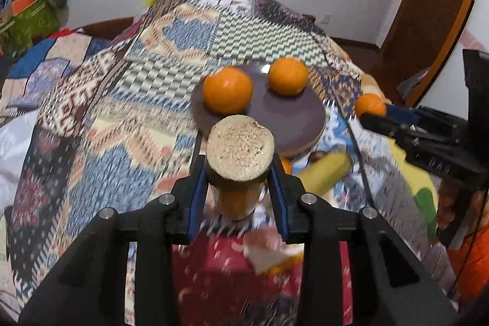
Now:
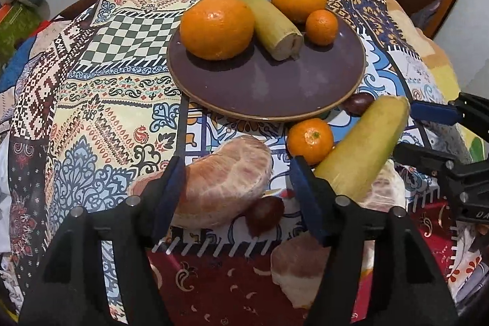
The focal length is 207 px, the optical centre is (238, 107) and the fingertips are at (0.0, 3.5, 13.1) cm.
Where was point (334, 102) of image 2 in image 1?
[297, 149]
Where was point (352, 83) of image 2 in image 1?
[312, 139]
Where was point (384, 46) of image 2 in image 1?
[346, 116]
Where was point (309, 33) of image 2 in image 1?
[289, 104]
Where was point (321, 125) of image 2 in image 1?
[287, 163]
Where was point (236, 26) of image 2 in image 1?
[241, 94]
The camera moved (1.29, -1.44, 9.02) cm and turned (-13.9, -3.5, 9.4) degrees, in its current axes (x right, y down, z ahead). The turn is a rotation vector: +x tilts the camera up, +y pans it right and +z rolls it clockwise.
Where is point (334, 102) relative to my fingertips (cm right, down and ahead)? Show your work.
In image 1: (297, 149)
Lens distortion: too large to triangulate
Depth by eye ≈ 14.0 cm
Right of the camera ≈ 7.0 cm
Down from the camera ≈ -0.4 cm
From the fingertips = (right, down, depth) - fingertips = (7.0, -0.4, 14.0) - (0.0, 3.5, 13.1) = (7.0, -3.9, 0.9) cm
Would closing now pinch that exact spot? no
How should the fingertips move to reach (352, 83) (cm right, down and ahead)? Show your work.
In image 1: (312, 139)
Lens distortion: too large to triangulate
Depth by eye ≈ 15.1 cm
Right of the camera ≈ 9.4 cm
Down from the camera ≈ -2.0 cm
From the fingertips = (right, down, depth) - fingertips = (9.4, -2.0, 15.1) - (0.0, 3.5, 13.1) = (9.4, -5.5, 2.0) cm
Would closing now pinch that exact spot? no
